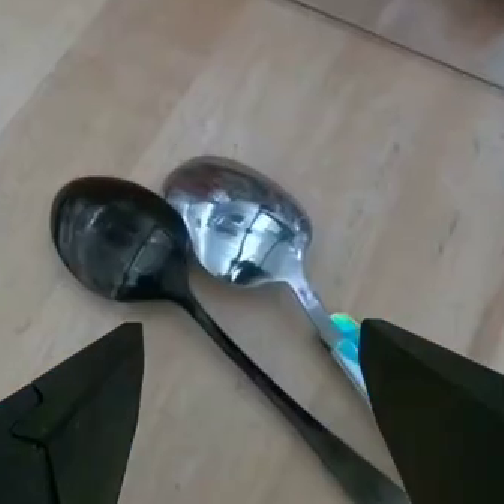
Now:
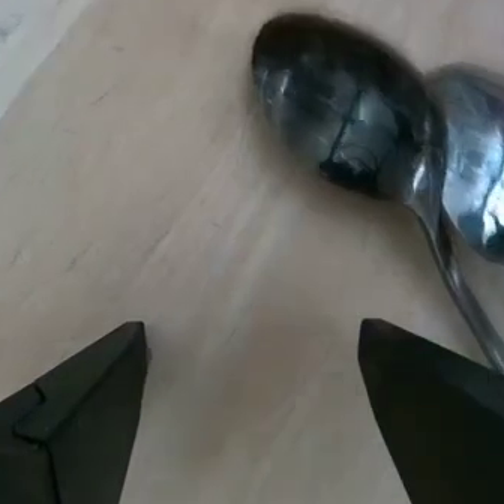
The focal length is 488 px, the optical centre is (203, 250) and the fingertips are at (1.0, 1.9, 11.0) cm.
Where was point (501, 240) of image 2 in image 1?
[247, 273]
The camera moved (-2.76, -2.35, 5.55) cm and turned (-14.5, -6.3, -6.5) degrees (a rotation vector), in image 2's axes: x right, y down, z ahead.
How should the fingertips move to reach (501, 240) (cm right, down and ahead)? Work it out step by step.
Match in image 1: (247, 273)
Lens distortion: small
Without the rotation = (247, 273) rotated by (14.5, 6.3, 6.5) degrees = (308, 156)
Disparity in x = 308 - 501 = -193 px
Pixels from centre = 308 - 203 = 105 px
Depth = (focal length * move right - pixels from centre * move ahead) / disparity = (488 * (-2.76) - 105 * 5.55) / (-193) = (-1346.88 - 582.75) / (-193) = -1929.63 / (-193) = 10.0 cm
Right of the camera = (x - centre x) * depth / focal length = (501 - 203) * 10.0 / 488 = 6.1 cm
Down from the camera = (y - centre y) * depth / focal length = (240 - 250) * 10.0 / 488 = -0.2 cm
Offset = (right, down, depth) - fingertips = (6.1, -0.2, 10.0) - (1.0, 1.9, 11.0) = (5.1, -2.1, -1.0) cm
Would closing now pinch that exact spot? no
